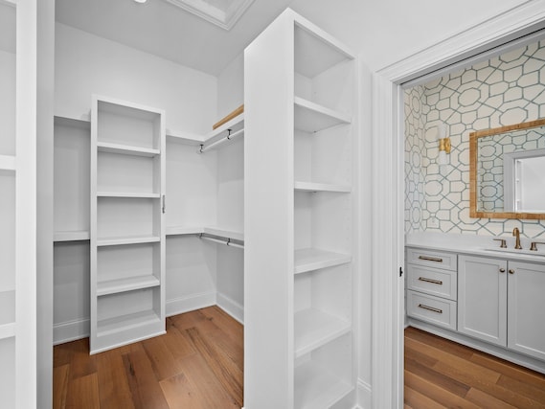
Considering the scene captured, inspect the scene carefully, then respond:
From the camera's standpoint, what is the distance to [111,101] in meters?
2.15

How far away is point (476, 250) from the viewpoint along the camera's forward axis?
2.18 meters

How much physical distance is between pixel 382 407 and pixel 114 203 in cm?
264

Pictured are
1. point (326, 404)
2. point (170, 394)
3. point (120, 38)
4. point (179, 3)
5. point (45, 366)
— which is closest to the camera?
point (45, 366)

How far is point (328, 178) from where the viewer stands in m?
1.65

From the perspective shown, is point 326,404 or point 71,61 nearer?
point 326,404

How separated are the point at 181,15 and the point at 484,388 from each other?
11.9 feet

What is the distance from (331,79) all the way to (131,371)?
8.16 feet

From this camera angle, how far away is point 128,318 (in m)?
2.40

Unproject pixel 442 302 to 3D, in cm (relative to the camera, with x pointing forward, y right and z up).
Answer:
(238, 161, -92)

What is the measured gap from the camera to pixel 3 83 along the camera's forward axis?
86cm

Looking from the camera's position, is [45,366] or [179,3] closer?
[45,366]

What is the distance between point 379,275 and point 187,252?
215 cm

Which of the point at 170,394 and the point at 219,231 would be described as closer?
the point at 170,394

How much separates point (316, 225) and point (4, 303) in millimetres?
1478

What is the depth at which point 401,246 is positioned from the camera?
1469 mm

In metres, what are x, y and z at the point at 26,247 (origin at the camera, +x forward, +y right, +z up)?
(0.73, -0.71, -0.12)

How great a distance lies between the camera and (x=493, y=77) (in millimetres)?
2436

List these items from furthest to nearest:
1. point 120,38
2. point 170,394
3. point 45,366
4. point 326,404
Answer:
point 120,38 > point 170,394 > point 326,404 > point 45,366

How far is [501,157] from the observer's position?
2452 mm

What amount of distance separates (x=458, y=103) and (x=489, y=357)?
244 centimetres

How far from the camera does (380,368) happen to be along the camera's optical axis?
145 centimetres

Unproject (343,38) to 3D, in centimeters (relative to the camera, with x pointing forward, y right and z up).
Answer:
(161, 45, 105)
